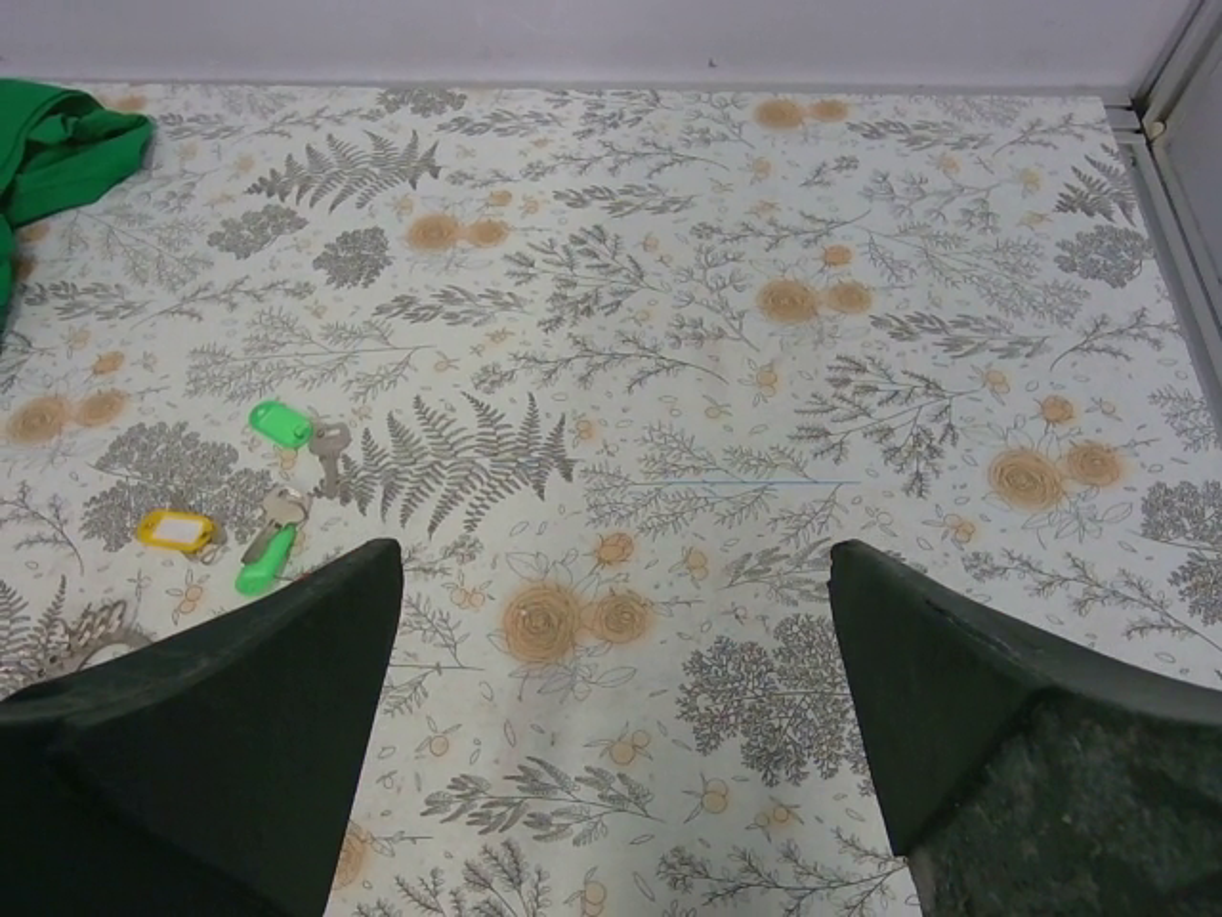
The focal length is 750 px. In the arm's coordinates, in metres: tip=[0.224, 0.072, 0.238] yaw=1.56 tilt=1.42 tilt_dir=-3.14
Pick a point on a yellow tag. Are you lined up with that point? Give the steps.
Yellow tag: at (172, 530)
Spot straight below the gripper: (655, 766)
Offset right in the picture: about -0.273 m
Offset up in the picture: about 0.125 m
Picture right, in the arm's axes = (cos(yaw), sin(yaw)) = (cos(1.56), sin(1.56)) = (0.011, 1.000)
Picture up, in the arm's axes = (-sin(yaw), cos(yaw)) = (-1.000, 0.011)
Move = offset right * picture right + offset up * picture up = -0.273 * (0.011, 1.000) + 0.125 * (-1.000, 0.011) = (-0.128, -0.272) m
Goal = tip + move = (0.224, 0.072) + (-0.128, -0.272) = (0.096, -0.200) m
Length of the move = sqrt((-0.128)^2 + (-0.272)^2) = 0.301 m
Lined up (within 0.02 m)? 0.301 >= 0.02, so no
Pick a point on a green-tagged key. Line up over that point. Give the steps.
Green-tagged key: at (273, 419)
Spot straight below the gripper: (655, 766)
Offset right in the picture: about -0.232 m
Offset up in the picture: about 0.202 m
Picture right, in the arm's axes = (cos(yaw), sin(yaw)) = (cos(1.56), sin(1.56)) = (0.011, 1.000)
Picture up, in the arm's axes = (-sin(yaw), cos(yaw)) = (-1.000, 0.011)
Move = offset right * picture right + offset up * picture up = -0.232 * (0.011, 1.000) + 0.202 * (-1.000, 0.011) = (-0.205, -0.230) m
Goal = tip + move = (0.224, 0.072) + (-0.205, -0.230) = (0.019, -0.158) m
Length of the move = sqrt((-0.205)^2 + (-0.230)^2) = 0.308 m
Already lined up (within 0.02 m)? 0.308 >= 0.02, so no
